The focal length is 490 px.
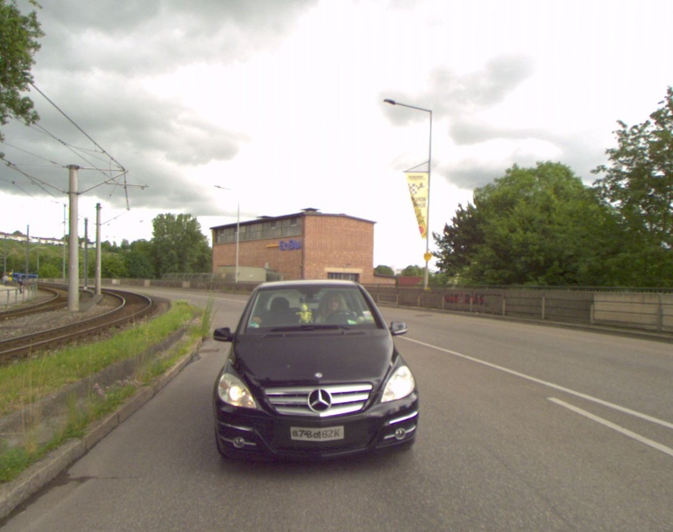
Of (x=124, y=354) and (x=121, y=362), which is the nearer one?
(x=121, y=362)

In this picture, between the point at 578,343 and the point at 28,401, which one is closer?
the point at 28,401

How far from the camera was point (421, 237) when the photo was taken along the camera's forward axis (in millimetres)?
26352

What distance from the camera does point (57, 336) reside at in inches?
594

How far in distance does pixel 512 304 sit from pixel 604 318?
4161 mm

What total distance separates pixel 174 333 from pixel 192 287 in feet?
146

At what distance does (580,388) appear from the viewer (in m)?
7.25

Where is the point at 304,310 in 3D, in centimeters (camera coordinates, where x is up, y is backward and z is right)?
(-50, -534, -35)

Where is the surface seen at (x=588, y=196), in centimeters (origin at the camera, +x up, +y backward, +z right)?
(286, -2089, 1051)

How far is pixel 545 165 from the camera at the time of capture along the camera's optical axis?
4167 cm

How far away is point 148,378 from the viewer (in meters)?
7.25

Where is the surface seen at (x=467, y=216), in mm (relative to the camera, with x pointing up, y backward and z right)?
(3429, -35004, 9207)

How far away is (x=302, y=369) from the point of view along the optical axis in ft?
13.6

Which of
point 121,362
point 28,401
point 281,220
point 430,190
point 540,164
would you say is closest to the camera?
point 28,401

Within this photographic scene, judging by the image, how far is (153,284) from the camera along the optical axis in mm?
65159

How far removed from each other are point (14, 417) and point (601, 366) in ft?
29.8

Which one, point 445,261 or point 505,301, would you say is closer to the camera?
point 505,301

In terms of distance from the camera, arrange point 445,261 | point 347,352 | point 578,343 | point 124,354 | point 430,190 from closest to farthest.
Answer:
point 347,352 → point 124,354 → point 578,343 → point 430,190 → point 445,261

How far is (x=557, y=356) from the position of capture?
1021 cm

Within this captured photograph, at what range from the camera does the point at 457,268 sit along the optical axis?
3423cm

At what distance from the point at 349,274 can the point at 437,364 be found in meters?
50.1

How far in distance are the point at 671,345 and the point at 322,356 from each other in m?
9.63

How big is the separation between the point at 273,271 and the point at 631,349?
164ft
